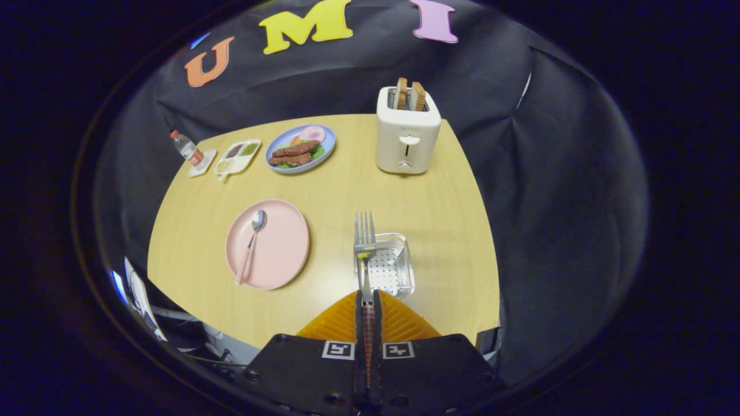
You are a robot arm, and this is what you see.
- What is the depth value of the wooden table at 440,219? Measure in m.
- Around 0.371 m.
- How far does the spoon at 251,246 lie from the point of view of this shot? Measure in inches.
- Looks like 12.8 in.
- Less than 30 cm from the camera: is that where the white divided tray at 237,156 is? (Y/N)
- N
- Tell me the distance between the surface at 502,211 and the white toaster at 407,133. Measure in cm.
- 80.0 cm
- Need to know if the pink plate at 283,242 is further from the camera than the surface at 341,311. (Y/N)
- Y
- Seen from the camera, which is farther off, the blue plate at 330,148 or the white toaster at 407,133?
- I'd go with the blue plate.
